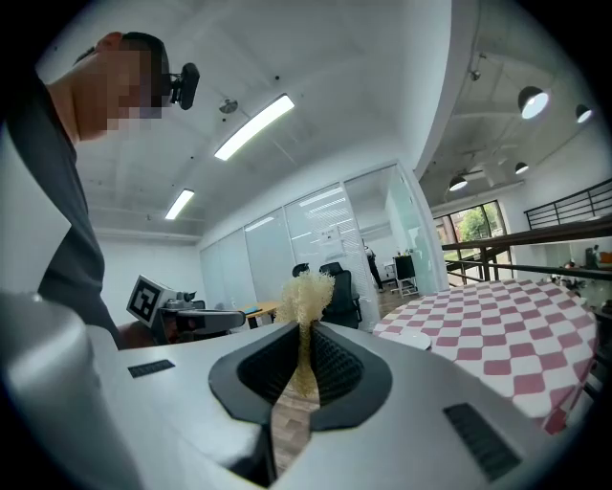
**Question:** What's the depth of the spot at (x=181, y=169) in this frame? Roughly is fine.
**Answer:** Roughly 2.1 m from the viewpoint.

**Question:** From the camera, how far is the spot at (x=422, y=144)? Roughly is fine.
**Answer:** Roughly 1.2 m from the viewpoint.

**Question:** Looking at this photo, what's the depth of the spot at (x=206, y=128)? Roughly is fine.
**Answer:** The depth is 1.5 m.

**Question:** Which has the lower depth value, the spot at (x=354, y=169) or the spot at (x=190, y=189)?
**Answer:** The spot at (x=354, y=169), by the look of it.

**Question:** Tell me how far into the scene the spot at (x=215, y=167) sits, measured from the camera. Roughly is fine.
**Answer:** The spot at (x=215, y=167) sits about 2.3 m away.

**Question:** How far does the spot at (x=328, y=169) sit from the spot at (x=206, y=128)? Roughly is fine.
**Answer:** They're about 2.1 m apart.

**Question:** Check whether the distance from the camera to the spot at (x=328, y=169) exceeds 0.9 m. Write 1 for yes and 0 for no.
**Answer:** 1

